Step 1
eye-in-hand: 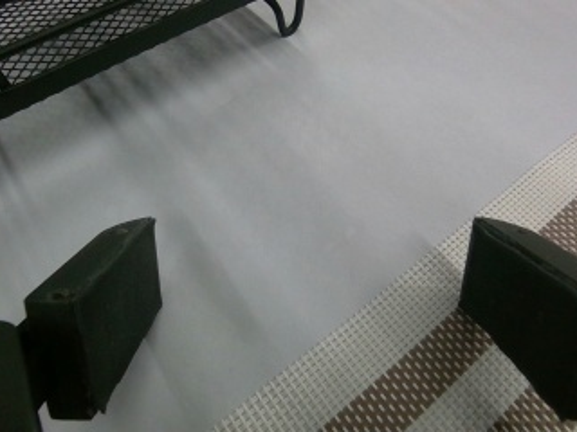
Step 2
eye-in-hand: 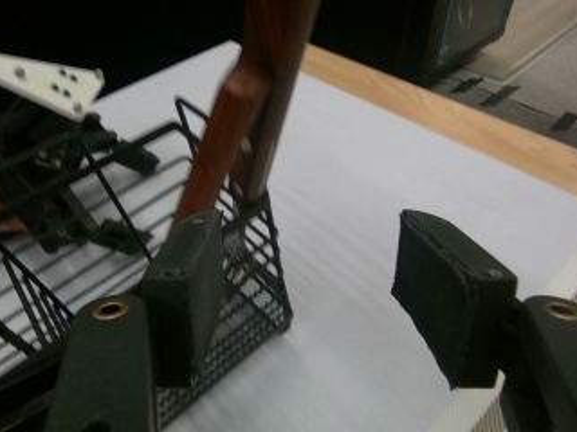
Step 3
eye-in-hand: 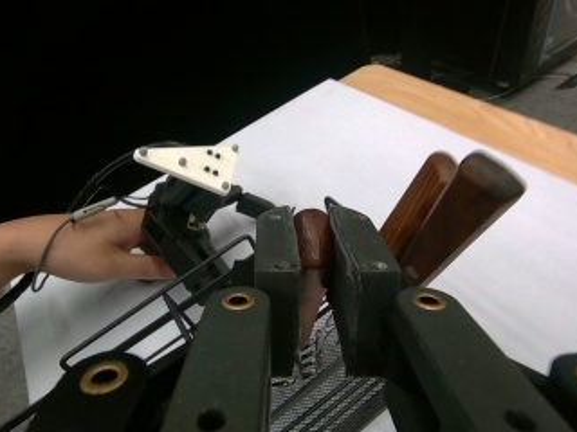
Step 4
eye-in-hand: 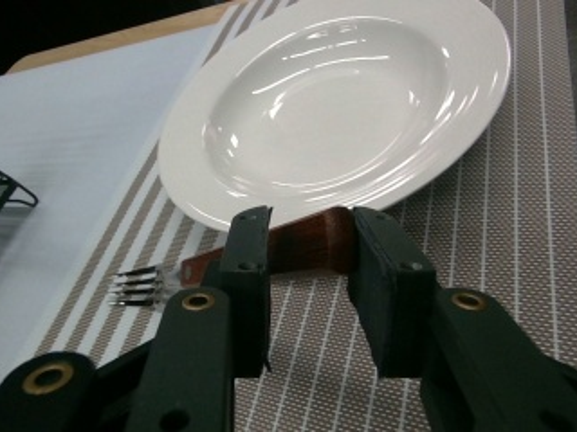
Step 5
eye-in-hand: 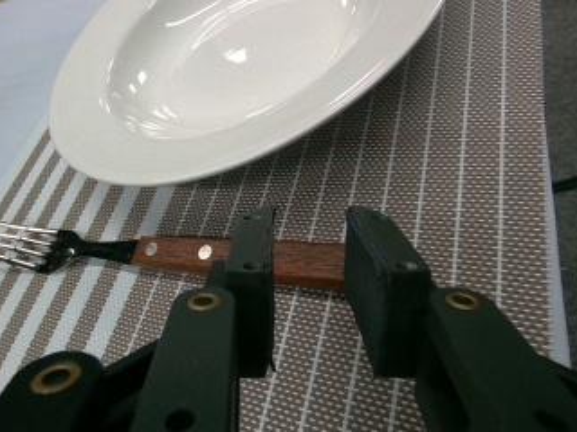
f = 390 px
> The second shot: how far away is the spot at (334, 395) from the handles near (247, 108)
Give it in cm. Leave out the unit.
18.1
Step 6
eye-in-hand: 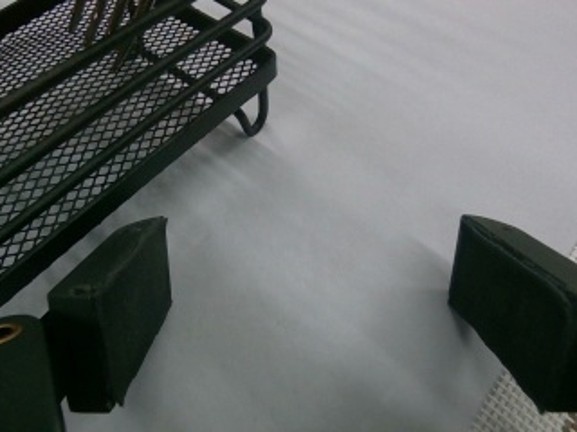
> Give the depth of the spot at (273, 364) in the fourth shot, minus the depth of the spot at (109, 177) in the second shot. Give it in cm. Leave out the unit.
-18.1
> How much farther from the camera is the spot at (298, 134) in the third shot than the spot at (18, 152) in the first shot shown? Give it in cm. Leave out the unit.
39.1
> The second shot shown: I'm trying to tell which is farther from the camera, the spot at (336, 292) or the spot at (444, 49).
spot at (444, 49)
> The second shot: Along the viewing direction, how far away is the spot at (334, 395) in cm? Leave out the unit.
22.5
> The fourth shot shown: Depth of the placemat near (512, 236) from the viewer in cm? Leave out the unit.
18.1
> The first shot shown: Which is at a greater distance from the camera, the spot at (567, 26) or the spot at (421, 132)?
spot at (567, 26)
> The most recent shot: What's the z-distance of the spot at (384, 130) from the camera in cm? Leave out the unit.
13.0
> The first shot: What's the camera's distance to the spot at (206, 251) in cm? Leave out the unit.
10.7
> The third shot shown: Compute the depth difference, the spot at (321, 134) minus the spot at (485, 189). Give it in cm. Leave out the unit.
39.6
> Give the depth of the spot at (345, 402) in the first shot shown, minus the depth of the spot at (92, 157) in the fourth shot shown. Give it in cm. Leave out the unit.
-26.7
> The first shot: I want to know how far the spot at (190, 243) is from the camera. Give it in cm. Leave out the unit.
10.8
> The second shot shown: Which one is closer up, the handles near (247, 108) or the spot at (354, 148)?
handles near (247, 108)
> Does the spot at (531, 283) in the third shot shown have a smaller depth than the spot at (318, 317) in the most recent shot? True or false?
False
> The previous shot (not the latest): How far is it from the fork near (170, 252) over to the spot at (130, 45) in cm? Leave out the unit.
14.6
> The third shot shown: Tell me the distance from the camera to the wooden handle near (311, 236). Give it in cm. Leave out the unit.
10.0
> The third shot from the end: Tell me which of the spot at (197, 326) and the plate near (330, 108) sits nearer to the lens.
spot at (197, 326)
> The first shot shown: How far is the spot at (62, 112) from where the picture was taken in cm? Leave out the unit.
12.9
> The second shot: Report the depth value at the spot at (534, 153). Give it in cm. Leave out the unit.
37.8
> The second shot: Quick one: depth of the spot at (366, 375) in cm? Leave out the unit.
23.1
